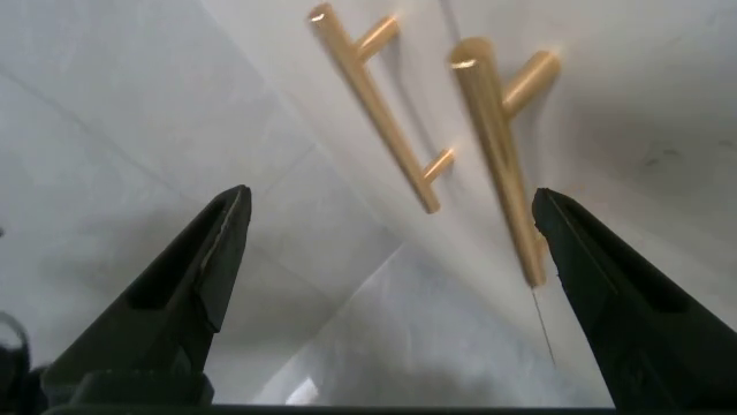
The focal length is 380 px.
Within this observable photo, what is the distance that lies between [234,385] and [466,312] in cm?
53.7

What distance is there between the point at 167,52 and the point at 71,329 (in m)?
0.448

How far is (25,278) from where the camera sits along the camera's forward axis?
0.505 meters

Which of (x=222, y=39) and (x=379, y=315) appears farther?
(x=379, y=315)

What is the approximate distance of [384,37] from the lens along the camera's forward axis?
0.172 meters

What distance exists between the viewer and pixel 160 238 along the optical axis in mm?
576

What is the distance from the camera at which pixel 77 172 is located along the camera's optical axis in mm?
471

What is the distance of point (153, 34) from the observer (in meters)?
0.440

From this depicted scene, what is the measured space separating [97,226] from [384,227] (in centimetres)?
52.9

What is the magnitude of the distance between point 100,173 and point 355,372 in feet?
1.970

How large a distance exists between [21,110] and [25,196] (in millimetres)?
109

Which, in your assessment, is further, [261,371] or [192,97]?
[261,371]

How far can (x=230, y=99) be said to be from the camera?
528 millimetres

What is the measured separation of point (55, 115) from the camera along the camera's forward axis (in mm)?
431

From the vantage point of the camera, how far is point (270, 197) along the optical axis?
0.648m

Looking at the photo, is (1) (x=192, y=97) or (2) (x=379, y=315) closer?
(1) (x=192, y=97)

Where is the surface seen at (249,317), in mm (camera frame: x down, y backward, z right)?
(224, -762, -235)

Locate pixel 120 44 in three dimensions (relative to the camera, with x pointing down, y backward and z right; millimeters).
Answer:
(-186, -428, -280)

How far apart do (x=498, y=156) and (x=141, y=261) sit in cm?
60.3

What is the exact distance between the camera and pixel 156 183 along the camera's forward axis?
1.741ft

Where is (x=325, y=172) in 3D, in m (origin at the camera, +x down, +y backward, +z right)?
(-0.063, -0.685, -0.073)
